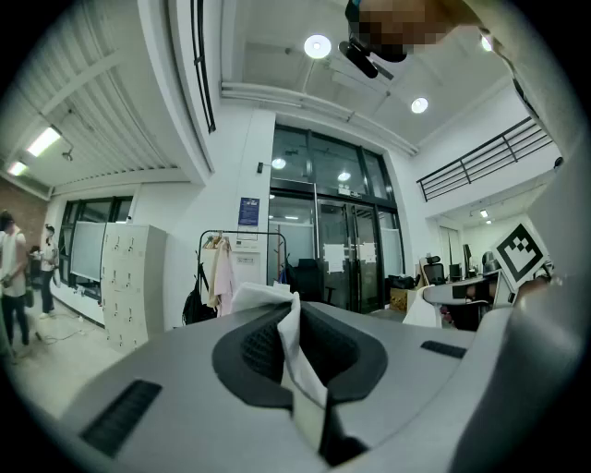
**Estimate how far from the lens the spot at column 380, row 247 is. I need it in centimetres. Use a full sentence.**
The camera is separated from the spot at column 380, row 247 by 308.4 cm.

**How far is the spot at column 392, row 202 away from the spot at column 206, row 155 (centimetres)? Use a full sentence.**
distance from the spot at column 392, row 202 to the spot at column 206, row 155 is roughly 457.8 cm

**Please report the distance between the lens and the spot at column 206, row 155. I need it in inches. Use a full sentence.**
The z-distance from the camera to the spot at column 206, row 155 is 66.7 in.

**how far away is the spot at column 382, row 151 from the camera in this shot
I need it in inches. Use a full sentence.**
Relative to the camera, the spot at column 382, row 151 sits at a depth of 151.7 in.

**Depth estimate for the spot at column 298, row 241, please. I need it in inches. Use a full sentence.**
The spot at column 298, row 241 is at a depth of 104.4 in.

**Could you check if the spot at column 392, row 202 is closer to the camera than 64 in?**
No.

